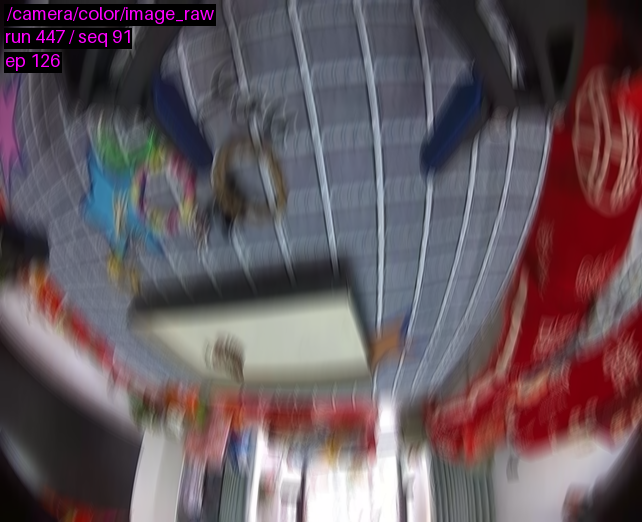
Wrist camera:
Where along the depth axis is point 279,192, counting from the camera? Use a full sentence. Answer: Point 279,192 lies at roughly 17.4 centimetres from the camera.
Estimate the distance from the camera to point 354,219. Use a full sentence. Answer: By my estimate, point 354,219 is 18.7 centimetres from the camera.
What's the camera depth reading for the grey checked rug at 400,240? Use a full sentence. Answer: Seen from the camera, the grey checked rug at 400,240 lies at a depth of 19.8 centimetres.
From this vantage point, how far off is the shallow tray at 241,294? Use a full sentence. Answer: The shallow tray at 241,294 sits 22.4 centimetres from the camera.
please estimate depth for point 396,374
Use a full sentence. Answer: The image puts point 396,374 at a depth of 35.6 centimetres.
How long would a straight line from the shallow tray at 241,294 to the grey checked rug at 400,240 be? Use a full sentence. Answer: The Euclidean distance from the shallow tray at 241,294 to the grey checked rug at 400,240 measures 15.2 centimetres.
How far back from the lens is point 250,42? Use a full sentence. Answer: In camera coordinates, point 250,42 has a depth of 11.1 centimetres.
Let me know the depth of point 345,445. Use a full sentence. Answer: Looking through the camera, point 345,445 is about 97.3 centimetres away.
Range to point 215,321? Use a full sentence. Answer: The z-distance from the camera to point 215,321 is 27.0 centimetres.
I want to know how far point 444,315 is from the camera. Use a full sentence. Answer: The depth of point 444,315 is 26.0 centimetres.
